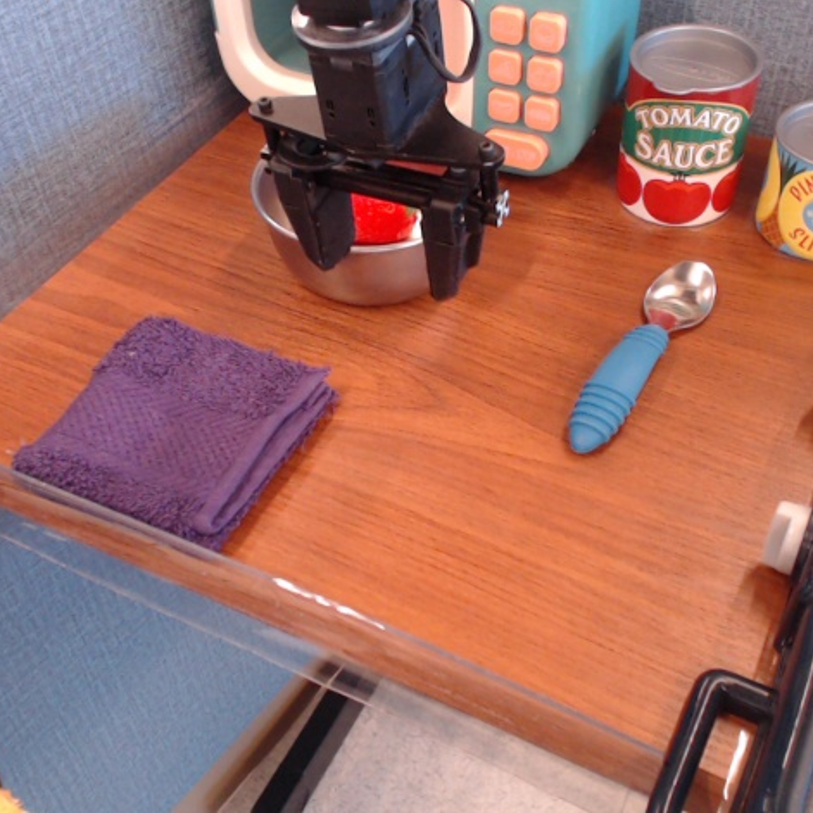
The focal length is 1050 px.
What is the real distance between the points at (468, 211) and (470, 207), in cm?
0.2
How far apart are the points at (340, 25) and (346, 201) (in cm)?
9.7
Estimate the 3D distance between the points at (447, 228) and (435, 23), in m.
0.072
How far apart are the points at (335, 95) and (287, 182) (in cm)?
4.9
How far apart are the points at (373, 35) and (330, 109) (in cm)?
4.0
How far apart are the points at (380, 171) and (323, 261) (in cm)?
5.1
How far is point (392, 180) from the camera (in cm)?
38.5
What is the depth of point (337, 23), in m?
0.338
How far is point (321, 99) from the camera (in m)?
0.363
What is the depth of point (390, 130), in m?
0.362
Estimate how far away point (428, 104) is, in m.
0.382
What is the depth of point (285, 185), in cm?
39.9
